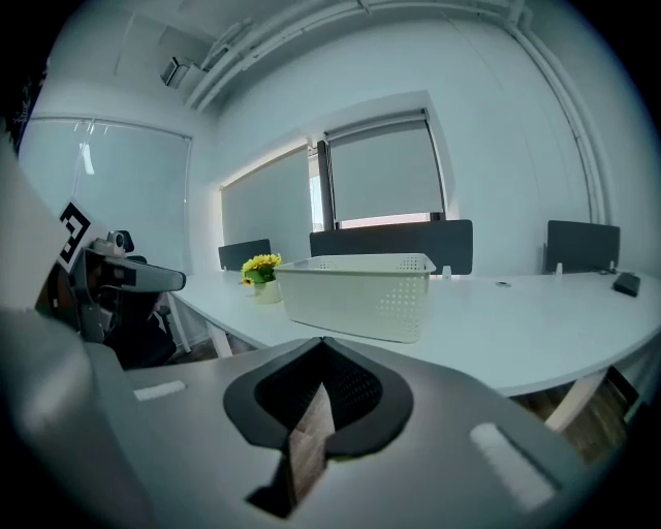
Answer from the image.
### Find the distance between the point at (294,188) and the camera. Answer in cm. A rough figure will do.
109 cm.

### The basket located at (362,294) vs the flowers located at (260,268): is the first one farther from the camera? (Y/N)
N.

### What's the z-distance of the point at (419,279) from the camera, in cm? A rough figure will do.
22 cm.

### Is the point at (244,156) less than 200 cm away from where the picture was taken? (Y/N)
Y.

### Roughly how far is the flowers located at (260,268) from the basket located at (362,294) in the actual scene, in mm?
385 mm.

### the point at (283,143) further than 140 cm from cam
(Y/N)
N.

